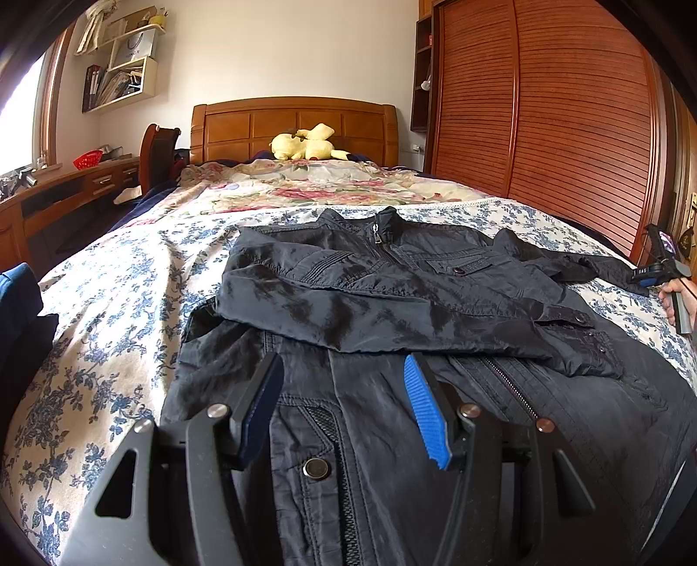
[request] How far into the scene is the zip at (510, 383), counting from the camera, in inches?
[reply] 6.9 inches
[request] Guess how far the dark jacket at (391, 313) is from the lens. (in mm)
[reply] 267 millimeters
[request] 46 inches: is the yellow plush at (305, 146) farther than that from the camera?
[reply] yes
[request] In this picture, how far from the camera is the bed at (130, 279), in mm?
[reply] 315 millimeters
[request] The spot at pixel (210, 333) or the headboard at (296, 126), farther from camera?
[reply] the headboard at (296, 126)
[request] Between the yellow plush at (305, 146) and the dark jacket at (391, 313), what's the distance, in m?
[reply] 1.522 meters
